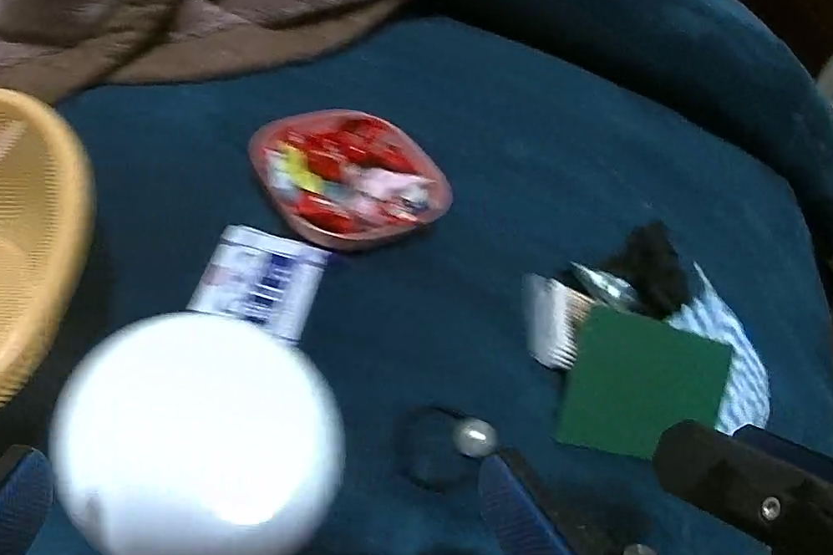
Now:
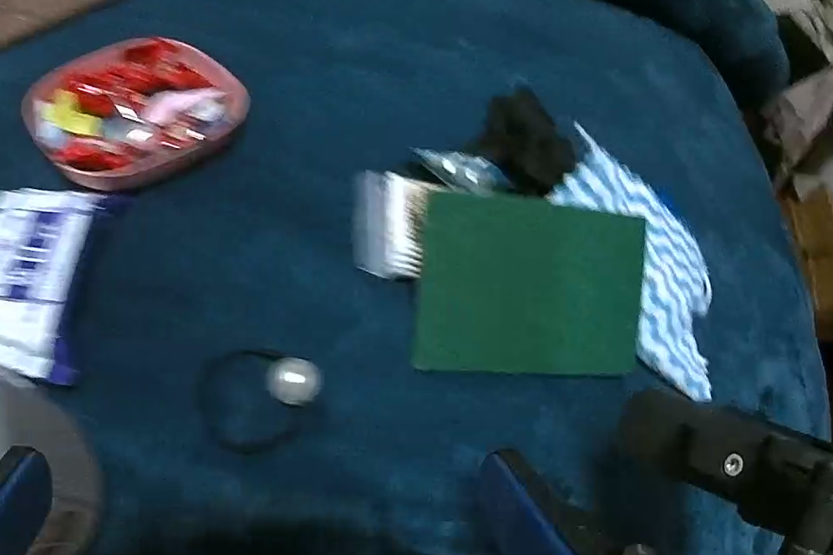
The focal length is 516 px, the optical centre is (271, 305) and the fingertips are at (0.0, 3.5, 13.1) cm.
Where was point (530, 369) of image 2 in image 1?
[634, 453]
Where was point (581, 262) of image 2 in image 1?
[685, 376]
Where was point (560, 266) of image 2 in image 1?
[670, 377]
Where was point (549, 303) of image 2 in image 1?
[656, 404]
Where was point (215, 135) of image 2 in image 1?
[424, 220]
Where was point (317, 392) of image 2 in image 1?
[491, 450]
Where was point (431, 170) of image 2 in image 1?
[582, 282]
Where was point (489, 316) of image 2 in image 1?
[614, 408]
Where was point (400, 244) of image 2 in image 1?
[560, 341]
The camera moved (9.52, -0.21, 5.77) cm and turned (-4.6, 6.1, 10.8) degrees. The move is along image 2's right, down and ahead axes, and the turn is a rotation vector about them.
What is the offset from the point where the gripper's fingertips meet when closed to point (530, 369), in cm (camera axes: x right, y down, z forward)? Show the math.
In image 1: (634, 453)
Lens distortion: too large to triangulate
Depth ≈ 26.8 cm
Right of the camera ≈ 14.9 cm
Down from the camera ≈ 3.6 cm
From the fingertips = (right, down, depth) − fingertips = (14.9, 3.6, 26.8) − (0.0, 3.5, 13.1) = (14.9, 0.1, 13.7) cm
Between the fingers? no
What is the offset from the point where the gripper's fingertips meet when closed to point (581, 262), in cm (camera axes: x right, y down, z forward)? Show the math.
In image 1: (685, 376)
Lens distortion: too large to triangulate
Depth ≈ 25.8 cm
Right of the camera ≈ 17.9 cm
Down from the camera ≈ -2.5 cm
From the fingertips = (right, down, depth) − fingertips = (17.9, -2.5, 25.8) − (0.0, 3.5, 13.1) = (17.9, -6.0, 12.7) cm
Between the fingers? no
